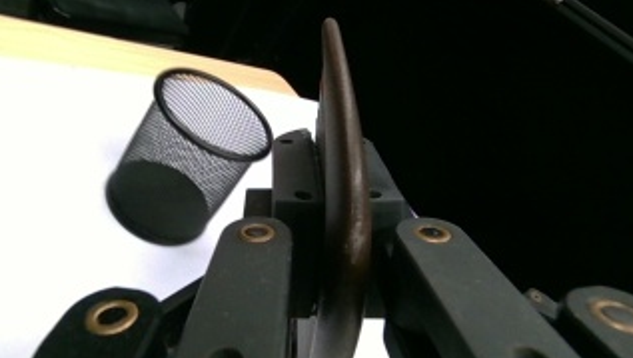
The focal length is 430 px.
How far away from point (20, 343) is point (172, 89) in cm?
17.5

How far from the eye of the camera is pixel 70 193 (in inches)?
11.41

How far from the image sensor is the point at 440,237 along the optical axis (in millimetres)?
78

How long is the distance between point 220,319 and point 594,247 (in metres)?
1.231

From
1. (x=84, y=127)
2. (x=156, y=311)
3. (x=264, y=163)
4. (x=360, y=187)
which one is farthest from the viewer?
(x=264, y=163)

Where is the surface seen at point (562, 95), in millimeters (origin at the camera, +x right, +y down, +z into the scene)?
(602, -207, 1094)

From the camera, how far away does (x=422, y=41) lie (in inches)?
51.37

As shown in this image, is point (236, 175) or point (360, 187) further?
point (236, 175)

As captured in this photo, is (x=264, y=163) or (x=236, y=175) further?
(x=264, y=163)

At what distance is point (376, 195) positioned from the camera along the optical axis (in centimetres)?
9.2

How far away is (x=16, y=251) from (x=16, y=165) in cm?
7.0

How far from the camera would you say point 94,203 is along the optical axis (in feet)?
0.976

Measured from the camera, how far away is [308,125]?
0.613m

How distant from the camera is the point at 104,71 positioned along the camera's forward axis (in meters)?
0.440

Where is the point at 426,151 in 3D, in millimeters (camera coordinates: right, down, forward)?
(325, -84, 1311)

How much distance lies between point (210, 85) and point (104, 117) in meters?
0.117

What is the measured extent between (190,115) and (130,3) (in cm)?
89.5

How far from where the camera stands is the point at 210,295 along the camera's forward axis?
2.41 inches

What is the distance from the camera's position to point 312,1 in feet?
4.825

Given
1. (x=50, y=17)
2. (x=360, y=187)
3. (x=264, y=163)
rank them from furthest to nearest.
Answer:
(x=50, y=17) > (x=264, y=163) > (x=360, y=187)

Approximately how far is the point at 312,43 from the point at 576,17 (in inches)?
31.26

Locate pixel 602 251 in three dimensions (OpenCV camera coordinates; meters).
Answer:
(0.673, 0.169, 1.067)

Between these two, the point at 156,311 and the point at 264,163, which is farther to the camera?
the point at 264,163
